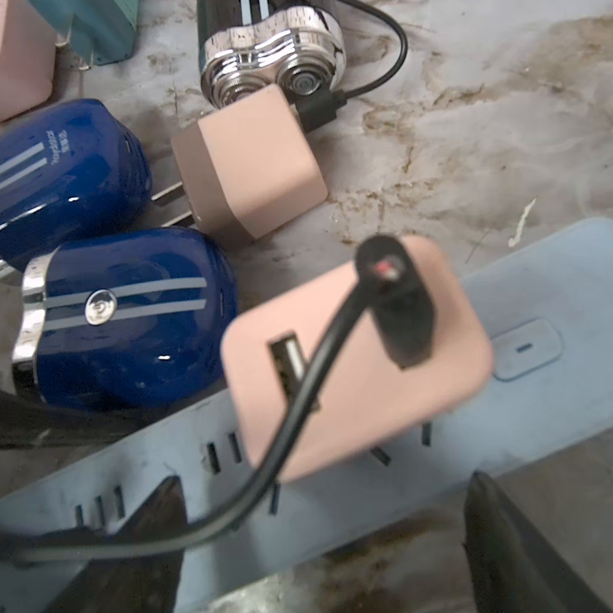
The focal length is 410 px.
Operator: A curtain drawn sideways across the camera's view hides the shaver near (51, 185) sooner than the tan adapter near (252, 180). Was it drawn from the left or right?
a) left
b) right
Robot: a
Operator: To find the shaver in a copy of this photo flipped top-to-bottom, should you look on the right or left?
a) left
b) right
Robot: a
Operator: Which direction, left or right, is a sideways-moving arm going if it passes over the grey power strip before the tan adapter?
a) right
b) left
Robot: b
